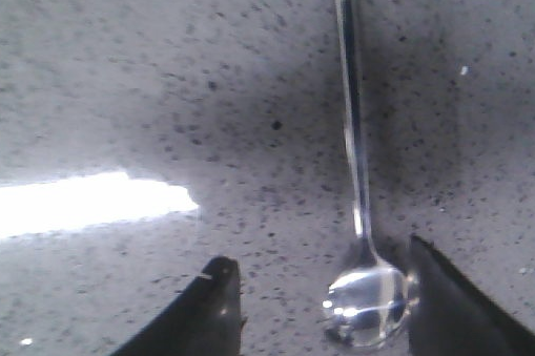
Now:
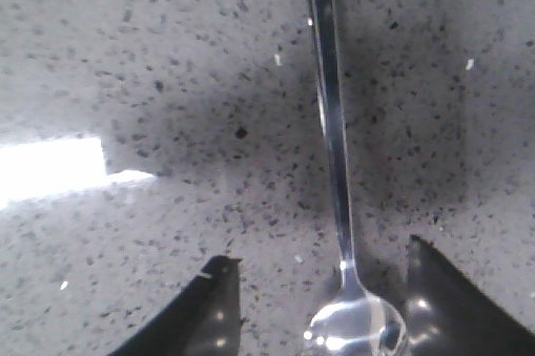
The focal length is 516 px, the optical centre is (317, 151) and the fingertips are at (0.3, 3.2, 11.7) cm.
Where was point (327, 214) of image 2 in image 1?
[346, 196]
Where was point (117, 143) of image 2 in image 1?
[175, 132]
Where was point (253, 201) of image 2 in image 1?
[285, 183]
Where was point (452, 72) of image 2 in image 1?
[449, 77]
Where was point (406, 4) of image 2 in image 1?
[412, 22]
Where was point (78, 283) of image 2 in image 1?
[136, 252]
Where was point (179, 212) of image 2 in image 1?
[223, 192]
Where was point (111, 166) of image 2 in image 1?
[170, 152]
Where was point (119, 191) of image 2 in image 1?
[175, 174]
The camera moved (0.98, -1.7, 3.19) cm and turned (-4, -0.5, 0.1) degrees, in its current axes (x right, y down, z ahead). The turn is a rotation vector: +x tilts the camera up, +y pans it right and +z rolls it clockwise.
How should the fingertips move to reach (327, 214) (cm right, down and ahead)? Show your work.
Match in image 1: (346, 196)
Lens distortion: small
Corrected for the turn = (346, 196) rotated by (4, 0.5, -0.1) degrees = (350, 160)
Shift in y = 160 - 214 = -54 px
Pixels from centre = 160 - 151 = 9 px
Depth = (focal length × move down - pixels from centre × move ahead) / shift = (516 × (-1.7) - 9 × 3.19) / (-54) = (-877.2 - 28.71) / (-54) = -905.91 / (-54) = 16.8 cm
Right of the camera = (x - centre x) × depth / focal length = (327 - 317) × 16.8 / 516 = 0.3 cm
Down from the camera = (y - centre y) × depth / focal length = (214 - 151) × 16.8 / 516 = 2.1 cm
Offset = (right, down, depth) - fingertips = (0.3, 2.1, 16.8) - (0.3, 3.2, 11.7) = (0.0, -1.1, 5.1) cm
If I closed now, would that point be between the fingertips? no
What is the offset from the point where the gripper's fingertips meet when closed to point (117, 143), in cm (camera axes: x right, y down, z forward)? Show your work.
Match in image 1: (175, 132)
Lens distortion: small
Corrected for the turn = (175, 132) rotated by (4, 0.5, -0.1) degrees = (179, 96)
Shift in x = 179 - 117 = 62 px
Pixels from centre = 179 - 317 = -138 px
Depth = (focal length × move right - pixels from centre × move ahead) / shift = (516 × 0.98 - (-138) × 3.19) / 62 = (505.68 - (-440.22)) / 62 = 945.9 / 62 = 15.3 cm
Right of the camera = (x - centre x) × depth / focal length = (117 - 317) × 15.3 / 516 = -5.9 cm
Down from the camera = (y - centre y) × depth / focal length = (143 - 151) × 15.3 / 516 = -0.2 cm
Offset = (right, down, depth) - fingertips = (-5.9, -0.2, 15.3) - (0.3, 3.2, 11.7) = (-6.2, -3.4, 3.6) cm
If I closed now, would that point be between the fingertips? no
